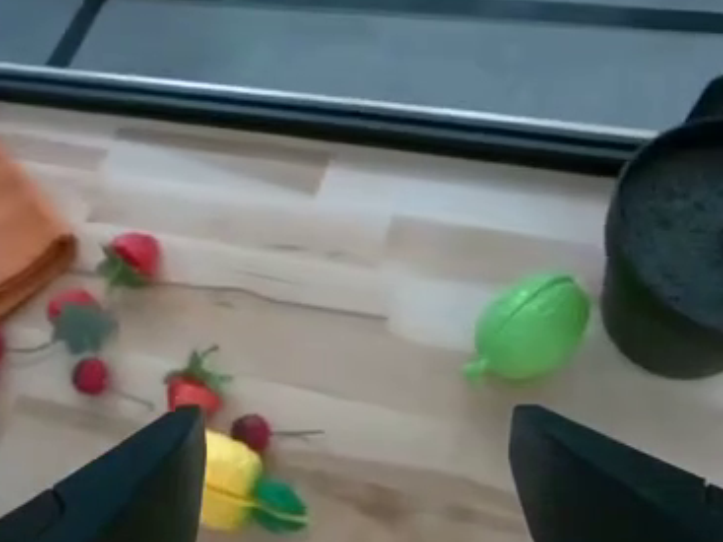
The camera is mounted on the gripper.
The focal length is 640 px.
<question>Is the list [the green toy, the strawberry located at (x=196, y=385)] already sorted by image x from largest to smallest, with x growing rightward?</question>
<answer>Yes.</answer>
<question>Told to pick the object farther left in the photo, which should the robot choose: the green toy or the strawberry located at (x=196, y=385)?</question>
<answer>The strawberry.</answer>
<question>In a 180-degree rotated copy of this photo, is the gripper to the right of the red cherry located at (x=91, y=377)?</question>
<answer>No.</answer>
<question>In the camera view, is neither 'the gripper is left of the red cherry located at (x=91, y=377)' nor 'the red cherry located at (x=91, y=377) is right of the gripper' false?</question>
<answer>No.</answer>
